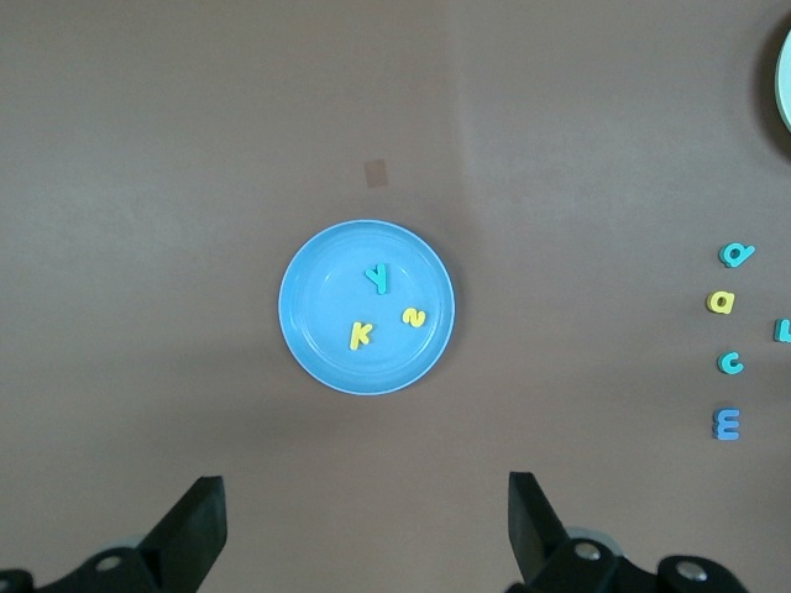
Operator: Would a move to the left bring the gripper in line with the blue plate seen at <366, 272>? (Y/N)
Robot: Y.
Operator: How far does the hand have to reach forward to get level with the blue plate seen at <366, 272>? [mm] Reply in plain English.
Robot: In the gripper's forward direction, the gap from the tips to the blue plate seen at <366, 272> measures 392 mm.
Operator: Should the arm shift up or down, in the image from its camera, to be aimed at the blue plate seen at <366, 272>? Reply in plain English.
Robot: To point right at the blue plate seen at <366, 272>, the image-frame shift for the gripper is up.
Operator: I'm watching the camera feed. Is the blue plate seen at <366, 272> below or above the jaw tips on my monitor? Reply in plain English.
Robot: The blue plate seen at <366, 272> appears above the jaw tips in the photo.
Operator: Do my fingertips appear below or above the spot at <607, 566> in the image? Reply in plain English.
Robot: In the image, the fingertips are above the spot at <607, 566>.
